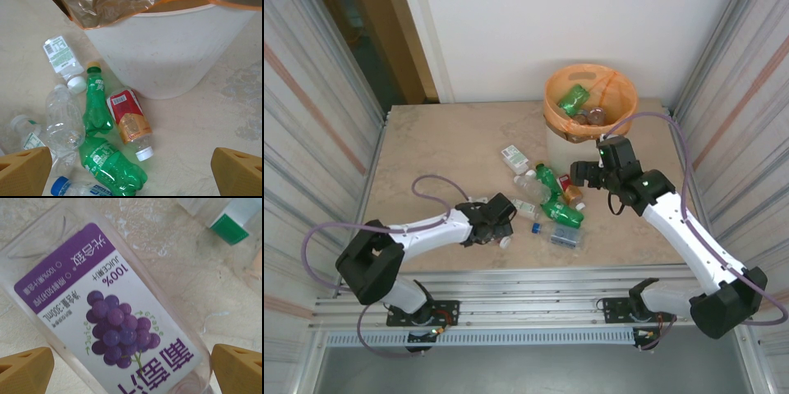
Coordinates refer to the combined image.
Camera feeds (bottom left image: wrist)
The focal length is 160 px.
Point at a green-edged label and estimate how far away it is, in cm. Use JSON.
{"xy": [231, 226], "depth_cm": 9.4}
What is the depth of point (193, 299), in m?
0.126
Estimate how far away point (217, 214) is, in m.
0.121
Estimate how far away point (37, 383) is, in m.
0.082
